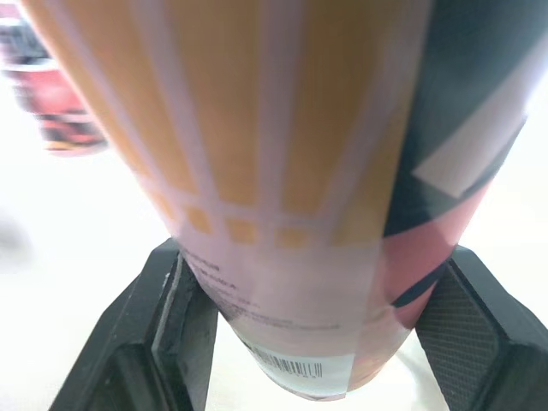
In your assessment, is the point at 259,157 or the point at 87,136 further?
the point at 87,136

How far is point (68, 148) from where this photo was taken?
0.357m

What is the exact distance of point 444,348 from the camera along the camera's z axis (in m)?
0.067

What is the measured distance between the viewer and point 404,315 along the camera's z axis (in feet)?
0.204

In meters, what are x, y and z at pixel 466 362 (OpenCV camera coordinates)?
(0.035, 0.029, 0.061)

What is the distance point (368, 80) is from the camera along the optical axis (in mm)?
28

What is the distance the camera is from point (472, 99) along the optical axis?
0.102ft

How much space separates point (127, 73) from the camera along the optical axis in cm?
3.2

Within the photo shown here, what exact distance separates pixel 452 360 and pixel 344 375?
2.2 centimetres

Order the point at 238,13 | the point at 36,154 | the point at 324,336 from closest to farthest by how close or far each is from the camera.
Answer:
the point at 238,13 < the point at 324,336 < the point at 36,154

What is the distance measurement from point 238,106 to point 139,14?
11 millimetres

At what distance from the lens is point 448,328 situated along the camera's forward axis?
2.58 inches

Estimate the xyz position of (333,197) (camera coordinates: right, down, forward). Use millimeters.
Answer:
(6, -1, 37)

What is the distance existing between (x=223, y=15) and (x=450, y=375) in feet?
0.240

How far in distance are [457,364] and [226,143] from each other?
2.42 inches

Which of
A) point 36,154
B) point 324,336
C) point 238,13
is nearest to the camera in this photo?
point 238,13

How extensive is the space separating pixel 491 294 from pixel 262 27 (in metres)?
0.061

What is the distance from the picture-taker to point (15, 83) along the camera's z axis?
30.1 centimetres

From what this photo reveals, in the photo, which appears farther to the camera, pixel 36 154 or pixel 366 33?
pixel 36 154

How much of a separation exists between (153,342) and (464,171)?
0.051 metres

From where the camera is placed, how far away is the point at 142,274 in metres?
0.062

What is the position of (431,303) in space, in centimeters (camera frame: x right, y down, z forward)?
(3.3, 2.0, 7.1)
